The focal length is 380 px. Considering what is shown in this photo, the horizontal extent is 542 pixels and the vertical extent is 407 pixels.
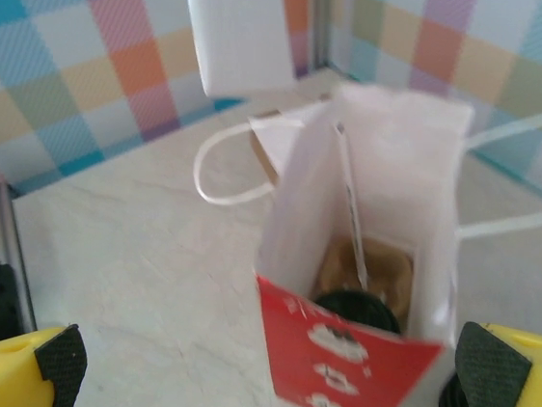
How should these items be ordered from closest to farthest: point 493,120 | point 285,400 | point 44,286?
1. point 285,400
2. point 44,286
3. point 493,120

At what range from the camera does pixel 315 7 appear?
82.3cm

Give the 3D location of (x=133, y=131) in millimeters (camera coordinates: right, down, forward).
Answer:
(-285, -149, 777)

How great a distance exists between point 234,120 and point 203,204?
0.231 metres

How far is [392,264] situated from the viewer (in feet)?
1.563

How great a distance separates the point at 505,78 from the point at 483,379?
0.618 m

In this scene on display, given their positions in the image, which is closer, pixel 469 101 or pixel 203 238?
pixel 203 238

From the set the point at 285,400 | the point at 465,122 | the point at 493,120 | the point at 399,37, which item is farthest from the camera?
the point at 399,37

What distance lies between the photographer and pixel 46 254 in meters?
0.573

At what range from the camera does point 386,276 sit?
47.7 centimetres

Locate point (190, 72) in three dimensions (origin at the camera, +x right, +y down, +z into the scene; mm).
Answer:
(-164, -266, 768)

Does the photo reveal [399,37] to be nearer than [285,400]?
No

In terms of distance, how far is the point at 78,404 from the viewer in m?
0.424

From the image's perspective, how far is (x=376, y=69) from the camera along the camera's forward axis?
0.795 meters

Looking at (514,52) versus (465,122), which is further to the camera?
(514,52)

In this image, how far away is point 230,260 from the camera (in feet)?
1.773

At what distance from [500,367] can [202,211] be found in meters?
0.553

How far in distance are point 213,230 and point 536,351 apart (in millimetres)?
525

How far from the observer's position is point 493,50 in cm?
56.7

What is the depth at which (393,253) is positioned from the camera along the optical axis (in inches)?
18.88

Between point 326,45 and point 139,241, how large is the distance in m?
0.626

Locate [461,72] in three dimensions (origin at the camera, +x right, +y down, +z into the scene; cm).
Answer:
(31.6, -21.7, 62.9)

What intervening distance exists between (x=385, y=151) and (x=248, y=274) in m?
0.253
